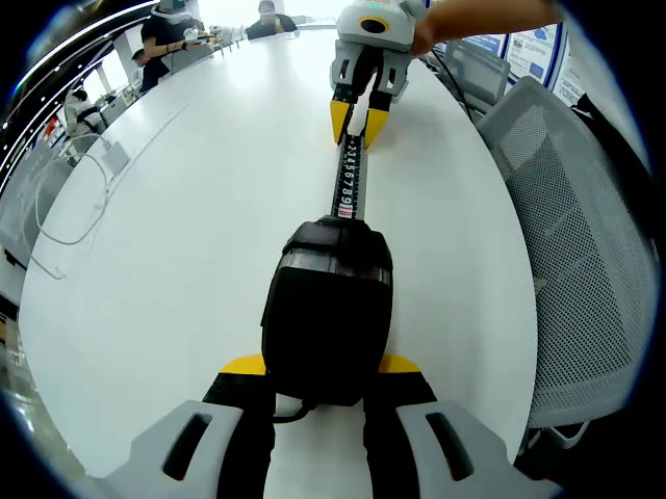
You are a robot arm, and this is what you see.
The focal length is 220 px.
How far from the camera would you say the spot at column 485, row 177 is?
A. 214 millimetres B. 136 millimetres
A
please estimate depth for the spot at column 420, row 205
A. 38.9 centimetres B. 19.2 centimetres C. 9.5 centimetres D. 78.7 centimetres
B
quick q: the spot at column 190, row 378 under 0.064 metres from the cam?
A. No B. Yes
A
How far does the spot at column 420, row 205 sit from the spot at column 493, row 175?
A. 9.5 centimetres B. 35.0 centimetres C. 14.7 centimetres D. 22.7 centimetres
C
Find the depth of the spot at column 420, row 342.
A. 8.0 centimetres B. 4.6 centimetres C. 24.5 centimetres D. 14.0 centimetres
D
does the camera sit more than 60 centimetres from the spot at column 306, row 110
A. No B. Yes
A
